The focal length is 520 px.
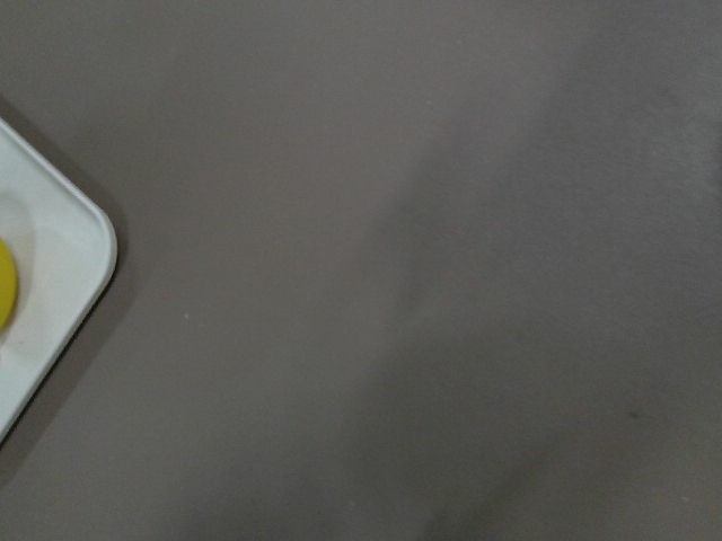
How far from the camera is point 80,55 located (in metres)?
0.34

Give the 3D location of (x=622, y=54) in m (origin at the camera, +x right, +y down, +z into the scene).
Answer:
(0.124, -0.103, 0.249)

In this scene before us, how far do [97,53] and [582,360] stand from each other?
34.6cm

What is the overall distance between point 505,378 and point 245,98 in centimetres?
21.4

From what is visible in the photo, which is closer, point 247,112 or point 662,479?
point 662,479

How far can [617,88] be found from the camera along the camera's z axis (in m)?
0.25

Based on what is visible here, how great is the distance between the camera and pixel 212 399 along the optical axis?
29.8cm

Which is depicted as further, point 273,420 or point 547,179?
point 273,420

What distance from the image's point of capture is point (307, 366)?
284 mm

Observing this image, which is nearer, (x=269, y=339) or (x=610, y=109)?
(x=610, y=109)

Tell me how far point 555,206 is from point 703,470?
0.439 ft

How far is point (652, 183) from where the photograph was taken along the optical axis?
24.2 centimetres

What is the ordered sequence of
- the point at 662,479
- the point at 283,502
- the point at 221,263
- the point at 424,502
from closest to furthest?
the point at 662,479
the point at 424,502
the point at 283,502
the point at 221,263

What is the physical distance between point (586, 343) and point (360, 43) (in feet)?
0.65

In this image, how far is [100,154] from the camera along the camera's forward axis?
333 mm

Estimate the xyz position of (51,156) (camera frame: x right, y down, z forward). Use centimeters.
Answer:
(-20.6, -7.5, 34.5)

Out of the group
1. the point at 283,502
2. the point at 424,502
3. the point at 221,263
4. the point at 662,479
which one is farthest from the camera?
the point at 221,263

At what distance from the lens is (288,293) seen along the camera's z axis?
29.0 cm

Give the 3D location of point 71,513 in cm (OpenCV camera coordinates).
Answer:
(-17.9, 15.1, 32.0)

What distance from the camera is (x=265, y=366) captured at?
0.29 m

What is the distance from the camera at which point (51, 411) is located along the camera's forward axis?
33.0cm

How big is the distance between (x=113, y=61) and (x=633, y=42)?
0.999 feet

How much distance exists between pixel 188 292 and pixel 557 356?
0.21 meters
